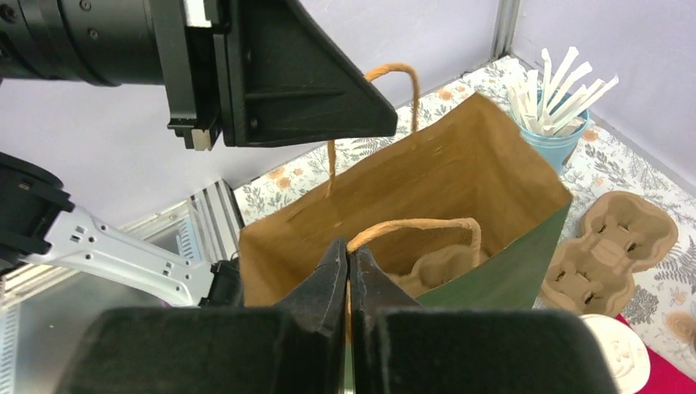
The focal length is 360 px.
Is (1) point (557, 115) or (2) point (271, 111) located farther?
(1) point (557, 115)

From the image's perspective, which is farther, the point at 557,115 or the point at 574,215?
the point at 574,215

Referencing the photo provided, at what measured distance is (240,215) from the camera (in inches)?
29.50

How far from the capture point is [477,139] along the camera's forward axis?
0.29 meters

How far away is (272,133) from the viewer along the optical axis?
0.17 meters

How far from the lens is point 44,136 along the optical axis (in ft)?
1.83

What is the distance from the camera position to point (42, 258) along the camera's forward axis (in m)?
0.35

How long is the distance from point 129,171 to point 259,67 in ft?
2.11

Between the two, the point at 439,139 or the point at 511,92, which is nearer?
the point at 439,139

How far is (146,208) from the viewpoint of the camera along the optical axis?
75.7cm

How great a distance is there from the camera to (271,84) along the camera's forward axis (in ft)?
0.53

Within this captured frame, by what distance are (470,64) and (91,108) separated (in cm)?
78.9

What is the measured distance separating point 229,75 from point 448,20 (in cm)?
72.6

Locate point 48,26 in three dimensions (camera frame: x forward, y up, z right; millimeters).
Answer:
(127, 63, -110)

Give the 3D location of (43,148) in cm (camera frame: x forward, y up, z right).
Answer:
(57.1, 8.5, -50.2)

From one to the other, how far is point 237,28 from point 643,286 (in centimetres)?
64.9

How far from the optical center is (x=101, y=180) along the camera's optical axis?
66.1cm

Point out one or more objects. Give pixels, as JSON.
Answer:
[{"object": "pulp cup carrier", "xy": [435, 267]}, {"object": "white lid", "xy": [611, 349]}]
